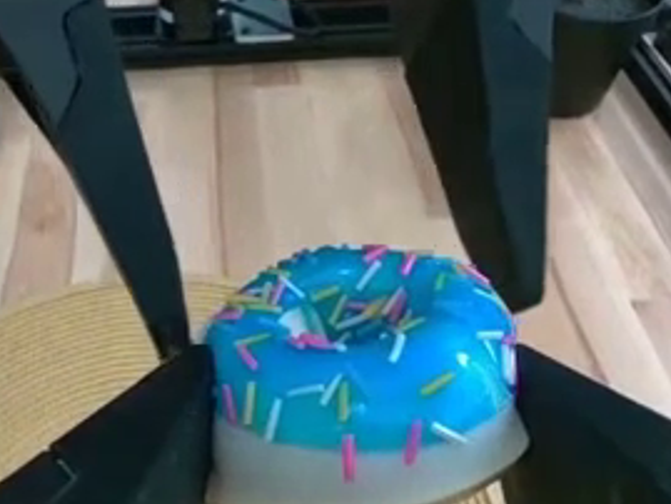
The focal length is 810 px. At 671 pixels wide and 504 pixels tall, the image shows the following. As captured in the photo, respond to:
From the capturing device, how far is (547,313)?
511mm

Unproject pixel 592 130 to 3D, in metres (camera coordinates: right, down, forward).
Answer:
(0.200, -0.095, 0.644)

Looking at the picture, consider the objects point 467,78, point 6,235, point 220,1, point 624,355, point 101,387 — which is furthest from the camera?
point 220,1

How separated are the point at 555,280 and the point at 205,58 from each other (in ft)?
1.133

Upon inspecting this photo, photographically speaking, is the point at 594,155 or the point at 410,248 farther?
the point at 594,155

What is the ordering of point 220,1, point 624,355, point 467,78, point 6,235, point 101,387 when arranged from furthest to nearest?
point 220,1
point 6,235
point 624,355
point 101,387
point 467,78

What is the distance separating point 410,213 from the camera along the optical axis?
0.570 m

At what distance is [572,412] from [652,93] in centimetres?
64.2

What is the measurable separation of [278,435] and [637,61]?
68.2 cm

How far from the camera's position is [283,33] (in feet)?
2.265

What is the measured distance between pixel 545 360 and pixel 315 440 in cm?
3.4

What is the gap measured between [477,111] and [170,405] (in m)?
0.064

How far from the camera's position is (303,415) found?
0.086 m

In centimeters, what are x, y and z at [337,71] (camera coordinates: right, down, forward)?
(0.1, -15.4, 68.9)

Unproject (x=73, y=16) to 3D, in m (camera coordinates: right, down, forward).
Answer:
(-0.036, -0.032, 0.109)

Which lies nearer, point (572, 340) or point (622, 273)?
point (572, 340)

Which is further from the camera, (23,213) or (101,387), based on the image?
(23,213)

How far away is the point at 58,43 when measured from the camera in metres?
0.109

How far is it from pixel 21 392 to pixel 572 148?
16.93 inches

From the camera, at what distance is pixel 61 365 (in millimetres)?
462

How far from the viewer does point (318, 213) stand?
1.856 feet

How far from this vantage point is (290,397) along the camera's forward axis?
0.285 feet

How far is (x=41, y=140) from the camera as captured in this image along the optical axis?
23.96 inches
